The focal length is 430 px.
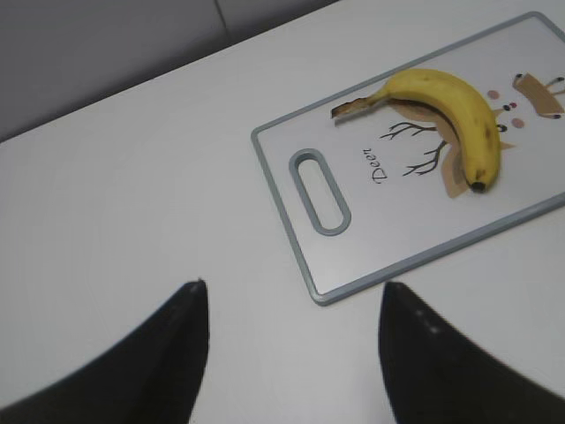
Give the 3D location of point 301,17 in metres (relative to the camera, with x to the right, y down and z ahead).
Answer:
(0.023, -0.248, 0.595)

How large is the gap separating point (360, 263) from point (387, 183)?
9.0 centimetres

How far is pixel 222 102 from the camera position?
1.809 feet

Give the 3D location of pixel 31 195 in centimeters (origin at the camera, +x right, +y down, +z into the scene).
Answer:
(-32.0, -0.4, 55.2)

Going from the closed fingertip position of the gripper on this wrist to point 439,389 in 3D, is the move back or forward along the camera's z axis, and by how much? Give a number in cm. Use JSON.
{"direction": "back", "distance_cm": 4.3}

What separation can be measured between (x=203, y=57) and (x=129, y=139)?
15.2 cm

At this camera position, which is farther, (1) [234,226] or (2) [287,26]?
(2) [287,26]

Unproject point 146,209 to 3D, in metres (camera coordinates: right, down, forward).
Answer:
(-0.159, 0.013, 0.500)

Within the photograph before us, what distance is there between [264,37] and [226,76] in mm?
78

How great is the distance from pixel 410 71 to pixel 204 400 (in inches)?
15.10

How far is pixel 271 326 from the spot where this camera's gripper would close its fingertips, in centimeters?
29.6

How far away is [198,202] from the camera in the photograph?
0.487 m

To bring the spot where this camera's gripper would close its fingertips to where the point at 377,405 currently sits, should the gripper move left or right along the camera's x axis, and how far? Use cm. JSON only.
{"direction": "right", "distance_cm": 7.3}

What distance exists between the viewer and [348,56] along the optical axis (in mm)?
539

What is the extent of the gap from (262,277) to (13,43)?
0.413 metres

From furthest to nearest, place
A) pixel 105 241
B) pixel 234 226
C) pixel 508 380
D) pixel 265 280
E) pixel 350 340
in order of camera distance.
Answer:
pixel 105 241, pixel 234 226, pixel 265 280, pixel 350 340, pixel 508 380

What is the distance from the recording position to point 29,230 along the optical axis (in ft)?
1.726

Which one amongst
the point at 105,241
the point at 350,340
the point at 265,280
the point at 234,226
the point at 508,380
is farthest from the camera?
the point at 105,241

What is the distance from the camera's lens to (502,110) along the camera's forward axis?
45.0cm

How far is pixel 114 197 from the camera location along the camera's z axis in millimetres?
520

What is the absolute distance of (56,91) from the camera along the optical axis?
1.944 ft

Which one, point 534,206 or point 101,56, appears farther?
point 101,56

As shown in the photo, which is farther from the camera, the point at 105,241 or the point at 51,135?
the point at 51,135

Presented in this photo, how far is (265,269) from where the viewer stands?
16.97 inches

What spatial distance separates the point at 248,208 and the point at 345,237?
112mm

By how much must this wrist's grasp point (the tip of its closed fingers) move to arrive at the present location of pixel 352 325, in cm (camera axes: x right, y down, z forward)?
(5.8, 8.1, 26.7)

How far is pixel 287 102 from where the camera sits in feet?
1.729
